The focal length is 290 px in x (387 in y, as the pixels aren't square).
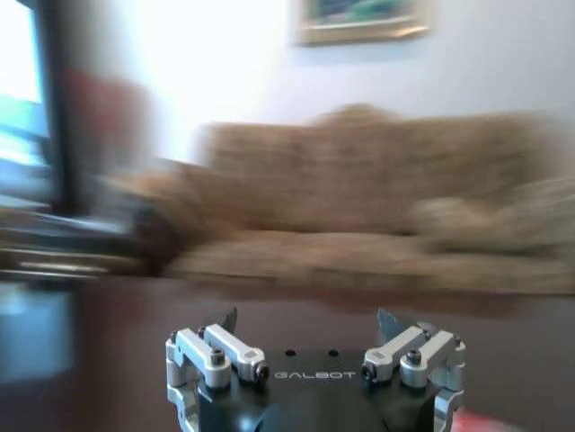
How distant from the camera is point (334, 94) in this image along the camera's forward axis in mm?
2046

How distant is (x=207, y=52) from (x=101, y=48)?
0.911 m

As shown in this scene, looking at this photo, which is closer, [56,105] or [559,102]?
[559,102]

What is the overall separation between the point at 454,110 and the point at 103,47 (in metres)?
2.649

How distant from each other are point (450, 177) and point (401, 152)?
0.287m

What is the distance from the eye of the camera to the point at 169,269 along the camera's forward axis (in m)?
1.344

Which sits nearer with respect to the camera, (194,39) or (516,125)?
(516,125)

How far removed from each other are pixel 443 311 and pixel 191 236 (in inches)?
44.84

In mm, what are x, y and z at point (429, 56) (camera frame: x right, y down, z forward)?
(920, -815, 1910)

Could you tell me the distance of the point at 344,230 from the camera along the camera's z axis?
1701 millimetres

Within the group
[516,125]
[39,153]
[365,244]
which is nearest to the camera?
[365,244]

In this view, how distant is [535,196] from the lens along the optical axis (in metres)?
1.438

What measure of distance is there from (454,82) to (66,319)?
2.177 meters

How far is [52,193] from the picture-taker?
2.103 metres

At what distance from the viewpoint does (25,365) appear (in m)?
0.501

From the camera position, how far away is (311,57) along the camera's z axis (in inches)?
80.90

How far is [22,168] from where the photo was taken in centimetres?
206.5

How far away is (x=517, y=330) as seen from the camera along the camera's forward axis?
0.613 m

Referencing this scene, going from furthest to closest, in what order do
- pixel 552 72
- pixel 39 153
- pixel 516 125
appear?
pixel 39 153 > pixel 552 72 > pixel 516 125

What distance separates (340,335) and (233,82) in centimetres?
190.0

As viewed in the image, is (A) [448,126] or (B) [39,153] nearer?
(A) [448,126]

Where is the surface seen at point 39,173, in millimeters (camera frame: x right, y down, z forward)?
(-1766, -256, 2041)

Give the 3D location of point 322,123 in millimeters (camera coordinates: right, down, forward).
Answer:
(198, -442, 1761)
